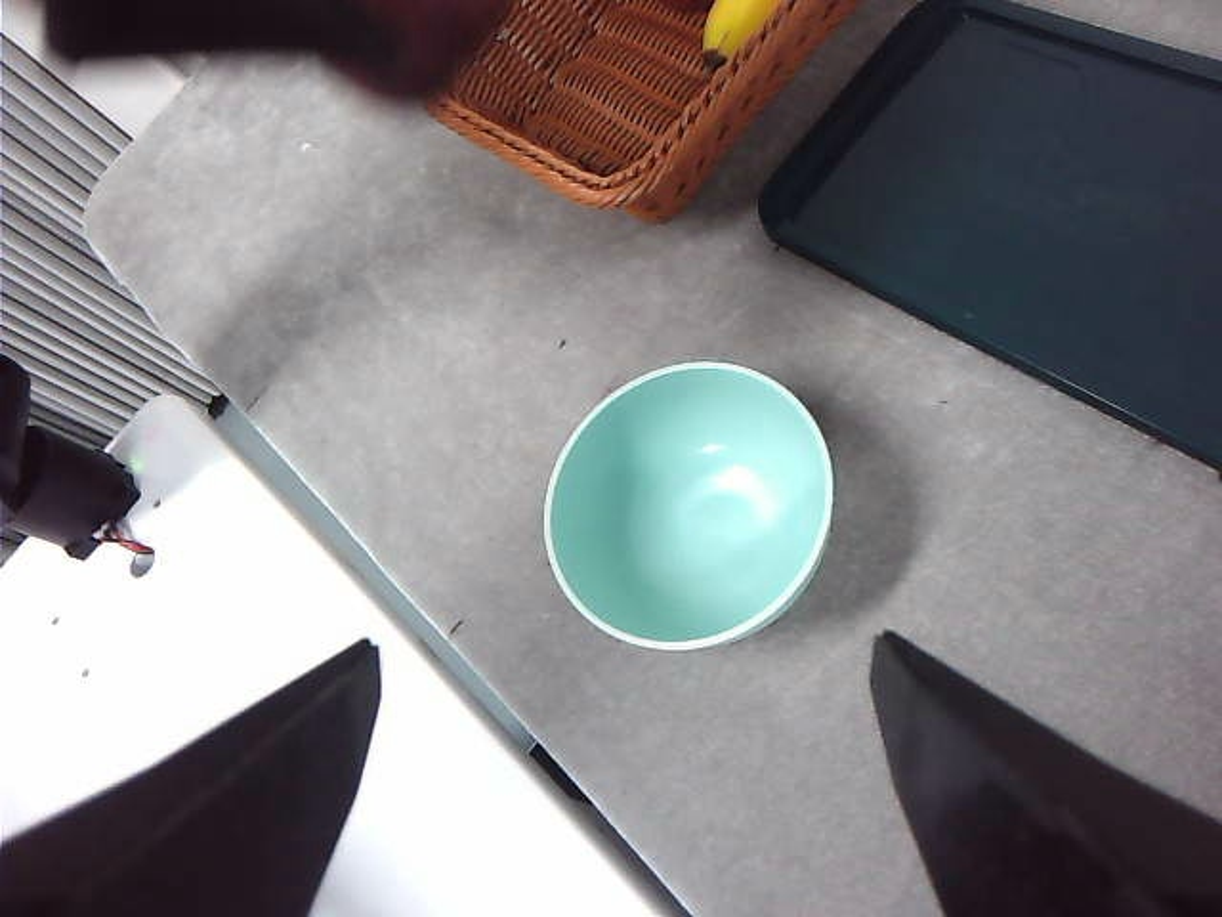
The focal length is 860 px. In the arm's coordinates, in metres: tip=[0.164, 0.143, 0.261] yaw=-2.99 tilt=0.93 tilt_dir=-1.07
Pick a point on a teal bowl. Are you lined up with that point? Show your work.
Teal bowl: pixel (690, 491)
Where the gripper would land if it went straight down: (889, 817)
Offset right in the picture: about -0.068 m
Offset up in the picture: about 0.138 m
Picture right, in the arm's axes = (cos(yaw), sin(yaw)) = (cos(-2.99), sin(-2.99)) = (-0.989, -0.151)
Picture up, in the arm's axes = (-sin(yaw), cos(yaw)) = (0.151, -0.989)
Move = offset right * picture right + offset up * picture up = -0.068 * (-0.989, -0.151) + 0.138 * (0.151, -0.989) = (0.088, -0.126) m
Goal = tip + move = (0.164, 0.143) + (0.088, -0.126) = (0.252, 0.017) m
Distance to move = sqrt(0.088^2 + (-0.126)^2) = 0.154 m
Lined up (within 0.02 m)? 0.154 >= 0.02, so no
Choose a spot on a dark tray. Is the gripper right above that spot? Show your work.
Dark tray: pixel (1012, 176)
Where the gripper would land if it went straight down: (889, 817)
Offset right in the picture: about 0.093 m
Offset up in the picture: about 0.269 m
Picture right, in the arm's axes = (cos(yaw), sin(yaw)) = (cos(-2.99), sin(-2.99)) = (-0.989, -0.151)
Picture up, in the arm's axes = (-sin(yaw), cos(yaw)) = (0.151, -0.989)
Move = offset right * picture right + offset up * picture up = 0.093 * (-0.989, -0.151) + 0.269 * (0.151, -0.989) = (-0.051, -0.280) m
Goal = tip + move = (0.164, 0.143) + (-0.051, -0.280) = (0.113, -0.137) m
Distance to move = sqrt((-0.051)^2 + (-0.280)^2) = 0.285 m
Lined up (within 0.02 m)? 0.285 >= 0.02, so no
